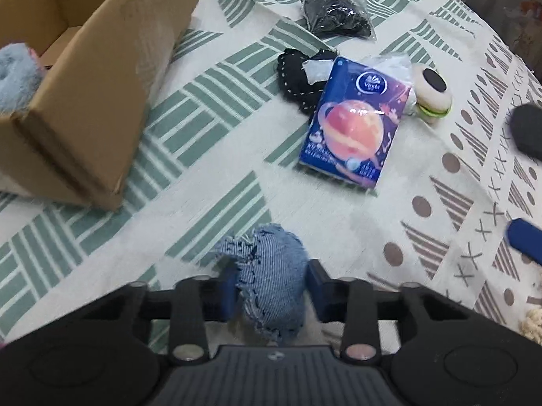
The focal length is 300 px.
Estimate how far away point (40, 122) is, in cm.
7.4
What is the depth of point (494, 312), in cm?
17.3
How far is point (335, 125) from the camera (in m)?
0.167
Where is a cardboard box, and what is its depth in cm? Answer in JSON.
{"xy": [105, 11], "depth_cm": 9.4}
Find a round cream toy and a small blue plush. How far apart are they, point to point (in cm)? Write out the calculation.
Round cream toy: pixel (432, 93), depth: about 19.5 cm
Small blue plush: pixel (272, 259), depth: about 13.7 cm
Difference across the image: about 16.5 cm
Depth difference = 19.5 - 13.7 = 5.8 cm
Total distance = sqrt(difference across the image^2 + depth difference^2) = sqrt(16.5^2 + 5.8^2) = 17.5 cm
